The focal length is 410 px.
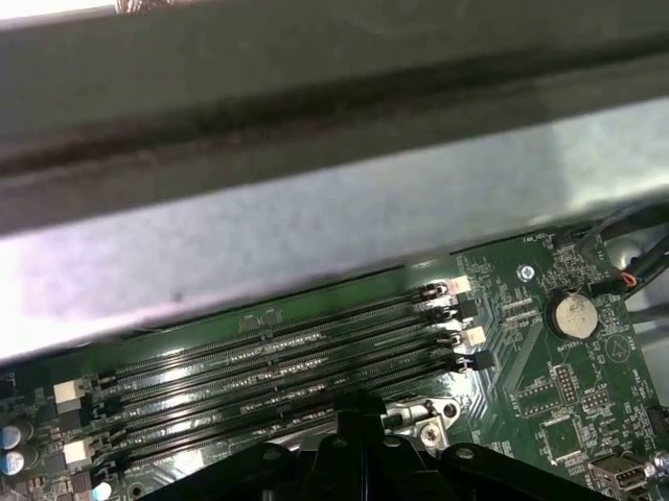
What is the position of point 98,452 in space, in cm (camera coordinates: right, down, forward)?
(-8.3, 6.9, 14.4)

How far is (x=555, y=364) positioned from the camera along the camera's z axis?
0.600ft

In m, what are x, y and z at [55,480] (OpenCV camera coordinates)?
(-0.104, 0.084, 0.153)

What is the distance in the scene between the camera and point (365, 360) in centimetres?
17.2

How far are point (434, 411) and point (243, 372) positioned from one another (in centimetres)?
8.0

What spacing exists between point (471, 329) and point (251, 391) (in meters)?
0.091

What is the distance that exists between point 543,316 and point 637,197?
176 millimetres

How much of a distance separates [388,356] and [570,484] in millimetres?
91

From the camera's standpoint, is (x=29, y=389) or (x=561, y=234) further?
(x=561, y=234)

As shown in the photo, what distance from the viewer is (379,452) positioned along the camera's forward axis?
0.105 meters

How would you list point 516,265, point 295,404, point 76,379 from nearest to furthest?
1. point 76,379
2. point 295,404
3. point 516,265

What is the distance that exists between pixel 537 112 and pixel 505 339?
17.2 centimetres

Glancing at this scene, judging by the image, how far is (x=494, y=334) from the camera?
0.182m

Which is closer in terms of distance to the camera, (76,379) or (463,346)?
(76,379)

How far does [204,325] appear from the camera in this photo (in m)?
0.168

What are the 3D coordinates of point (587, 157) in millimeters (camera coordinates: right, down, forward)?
(18, -7, 29)

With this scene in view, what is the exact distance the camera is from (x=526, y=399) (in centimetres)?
17.9

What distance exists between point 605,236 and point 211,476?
0.216 metres

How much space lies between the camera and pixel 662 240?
21.0cm

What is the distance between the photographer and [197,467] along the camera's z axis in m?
0.160

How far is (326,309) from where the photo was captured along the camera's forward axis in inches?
6.85

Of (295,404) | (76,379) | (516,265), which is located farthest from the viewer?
(516,265)
